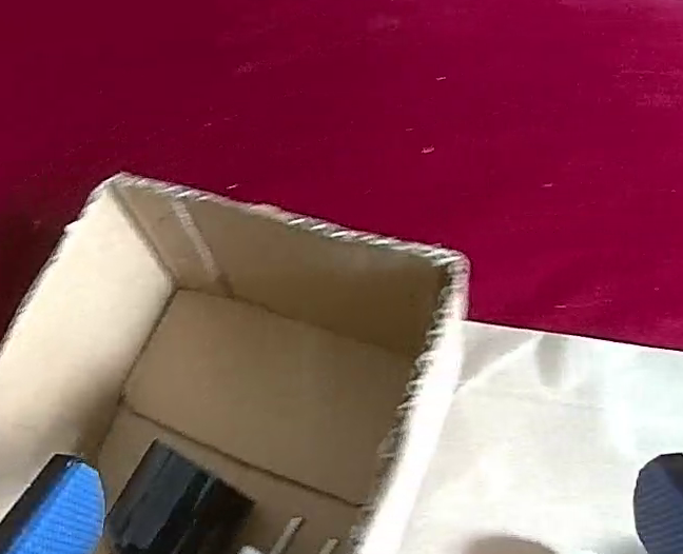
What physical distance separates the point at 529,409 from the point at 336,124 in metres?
0.14

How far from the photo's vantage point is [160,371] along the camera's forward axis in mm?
215

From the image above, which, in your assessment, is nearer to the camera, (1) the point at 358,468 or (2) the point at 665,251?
(1) the point at 358,468

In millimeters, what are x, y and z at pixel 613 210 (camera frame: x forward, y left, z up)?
(244, -109, 27)

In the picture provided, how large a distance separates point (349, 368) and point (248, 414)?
36 millimetres

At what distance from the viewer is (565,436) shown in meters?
0.20

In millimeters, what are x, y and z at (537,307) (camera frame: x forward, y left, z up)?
(225, -70, -11)

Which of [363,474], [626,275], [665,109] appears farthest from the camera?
[665,109]

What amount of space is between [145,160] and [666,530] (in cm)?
24.5

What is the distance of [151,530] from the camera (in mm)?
168

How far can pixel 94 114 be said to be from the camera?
291 mm

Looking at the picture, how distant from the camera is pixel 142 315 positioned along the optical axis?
216mm

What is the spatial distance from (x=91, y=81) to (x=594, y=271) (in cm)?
25.4

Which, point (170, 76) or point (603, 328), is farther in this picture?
point (170, 76)

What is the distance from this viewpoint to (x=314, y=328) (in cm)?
21.9

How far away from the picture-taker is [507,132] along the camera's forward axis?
10.57 inches

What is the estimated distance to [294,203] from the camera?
0.26 m

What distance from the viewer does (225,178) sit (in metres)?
0.26

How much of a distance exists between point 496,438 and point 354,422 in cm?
4.6

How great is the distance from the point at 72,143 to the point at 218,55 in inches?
3.31

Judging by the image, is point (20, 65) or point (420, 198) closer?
point (420, 198)

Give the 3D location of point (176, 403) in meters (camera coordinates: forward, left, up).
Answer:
(0.209, 0.055, -0.042)

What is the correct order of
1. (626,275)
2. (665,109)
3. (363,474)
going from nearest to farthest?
(363,474) < (626,275) < (665,109)
